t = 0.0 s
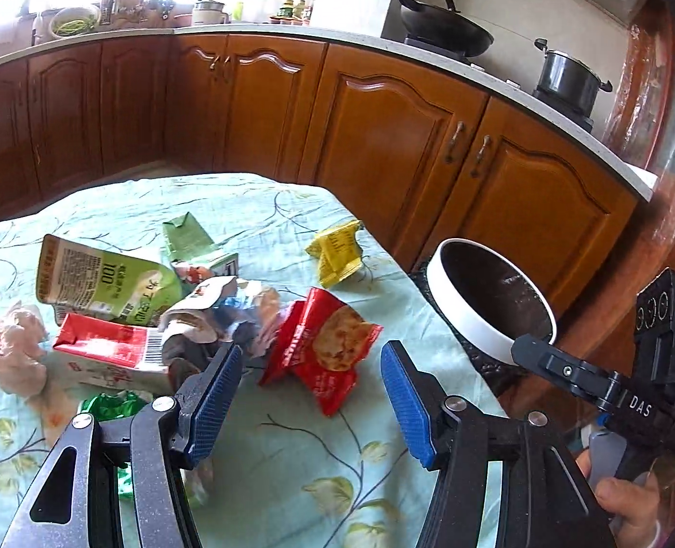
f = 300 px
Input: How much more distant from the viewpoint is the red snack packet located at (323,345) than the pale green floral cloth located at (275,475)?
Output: approximately 4.5 centimeters
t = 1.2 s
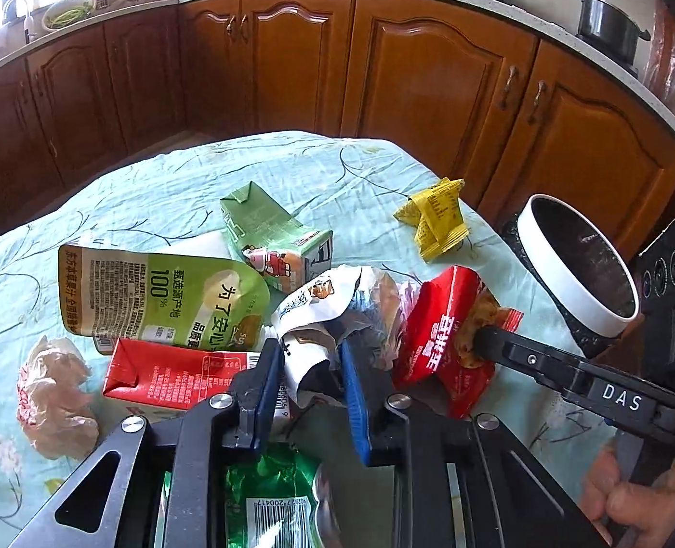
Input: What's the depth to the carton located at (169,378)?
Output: approximately 11.1 centimeters
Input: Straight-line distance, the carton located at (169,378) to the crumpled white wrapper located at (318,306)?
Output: approximately 7.5 centimeters
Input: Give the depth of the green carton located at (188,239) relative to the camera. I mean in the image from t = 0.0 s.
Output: approximately 24.0 centimeters
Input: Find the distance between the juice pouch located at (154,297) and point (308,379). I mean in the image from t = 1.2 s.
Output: approximately 9.4 centimeters
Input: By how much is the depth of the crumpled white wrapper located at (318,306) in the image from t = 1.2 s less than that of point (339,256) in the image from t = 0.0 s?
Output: 16.3 centimeters
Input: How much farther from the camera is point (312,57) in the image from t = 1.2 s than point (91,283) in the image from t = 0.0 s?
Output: 54.2 centimeters
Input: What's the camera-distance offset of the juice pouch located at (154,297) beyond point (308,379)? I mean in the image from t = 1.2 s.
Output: approximately 3.0 centimeters
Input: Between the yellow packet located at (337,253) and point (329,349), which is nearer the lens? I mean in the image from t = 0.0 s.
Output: point (329,349)
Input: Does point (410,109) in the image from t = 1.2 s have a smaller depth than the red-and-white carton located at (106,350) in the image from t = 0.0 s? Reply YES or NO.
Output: NO
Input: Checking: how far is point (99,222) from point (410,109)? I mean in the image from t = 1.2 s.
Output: approximately 71.5 centimeters
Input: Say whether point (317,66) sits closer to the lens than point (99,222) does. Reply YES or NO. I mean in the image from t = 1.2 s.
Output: NO
